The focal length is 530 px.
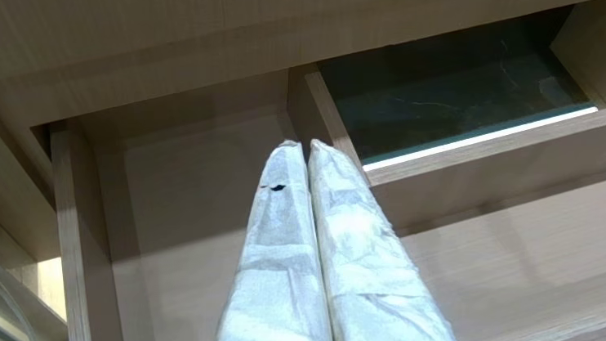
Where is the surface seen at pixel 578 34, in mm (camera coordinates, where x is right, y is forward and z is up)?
(373, 762, 185)

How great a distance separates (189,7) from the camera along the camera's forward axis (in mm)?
410

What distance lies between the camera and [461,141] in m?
0.770

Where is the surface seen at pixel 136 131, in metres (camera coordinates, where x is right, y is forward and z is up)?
(-0.214, 0.666, 0.050)

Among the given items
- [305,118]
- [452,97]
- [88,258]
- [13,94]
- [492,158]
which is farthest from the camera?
[452,97]

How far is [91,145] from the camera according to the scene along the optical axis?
643 mm

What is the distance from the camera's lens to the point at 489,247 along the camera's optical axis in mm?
621

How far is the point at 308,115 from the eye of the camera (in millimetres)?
614

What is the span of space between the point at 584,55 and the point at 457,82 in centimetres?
16.6

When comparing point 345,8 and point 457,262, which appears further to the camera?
point 457,262

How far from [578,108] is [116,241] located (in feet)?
2.152

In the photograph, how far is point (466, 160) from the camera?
53.8cm

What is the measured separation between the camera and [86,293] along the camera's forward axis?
0.436 meters

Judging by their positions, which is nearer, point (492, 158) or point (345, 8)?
point (345, 8)

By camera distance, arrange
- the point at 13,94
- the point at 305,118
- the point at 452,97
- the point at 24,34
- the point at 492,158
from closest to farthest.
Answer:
the point at 24,34 → the point at 13,94 → the point at 492,158 → the point at 305,118 → the point at 452,97

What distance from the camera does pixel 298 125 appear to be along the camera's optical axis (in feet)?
2.204

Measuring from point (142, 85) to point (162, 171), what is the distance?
0.197 m

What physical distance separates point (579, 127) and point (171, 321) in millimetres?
465

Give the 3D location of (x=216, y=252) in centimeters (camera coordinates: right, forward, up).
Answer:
(-9.9, 59.6, -9.3)

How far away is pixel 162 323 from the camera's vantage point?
1.799 feet

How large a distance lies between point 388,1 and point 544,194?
0.324 m

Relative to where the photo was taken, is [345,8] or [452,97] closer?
[345,8]
